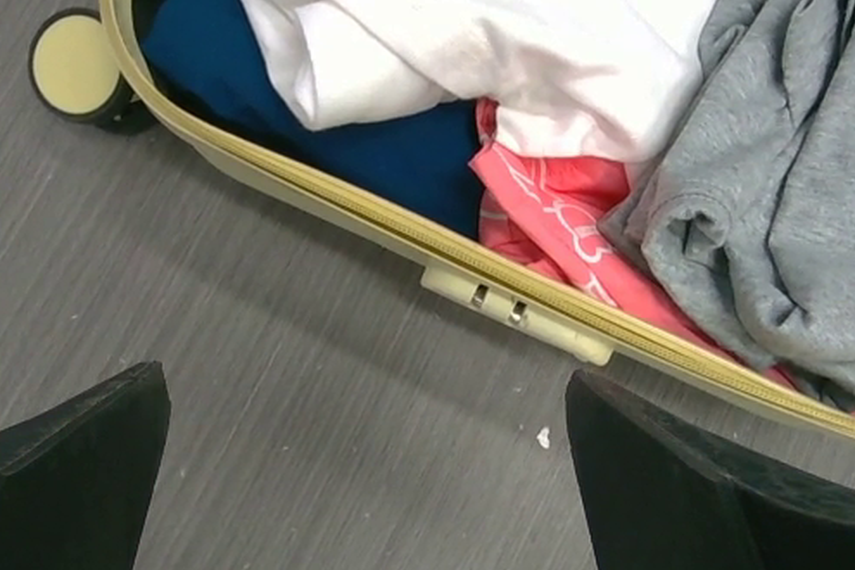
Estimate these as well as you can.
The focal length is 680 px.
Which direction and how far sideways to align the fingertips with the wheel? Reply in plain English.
Should be 0.143 m left.
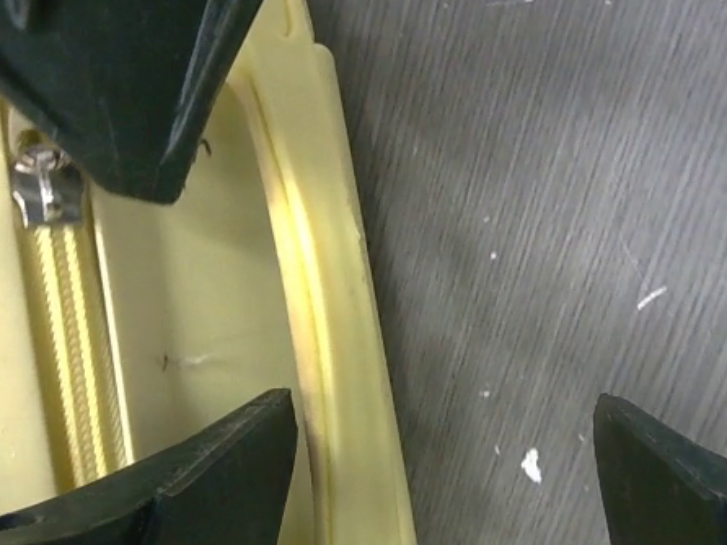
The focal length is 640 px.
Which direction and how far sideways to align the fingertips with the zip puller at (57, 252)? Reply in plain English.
Should be 0.066 m left.
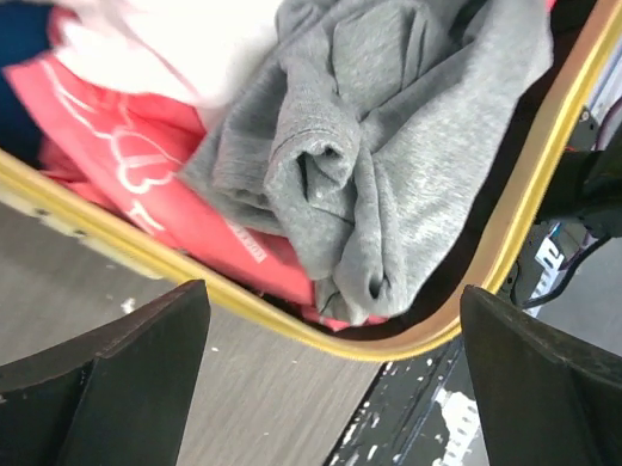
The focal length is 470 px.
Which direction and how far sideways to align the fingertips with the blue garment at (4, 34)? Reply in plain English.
Should be 0.124 m left.
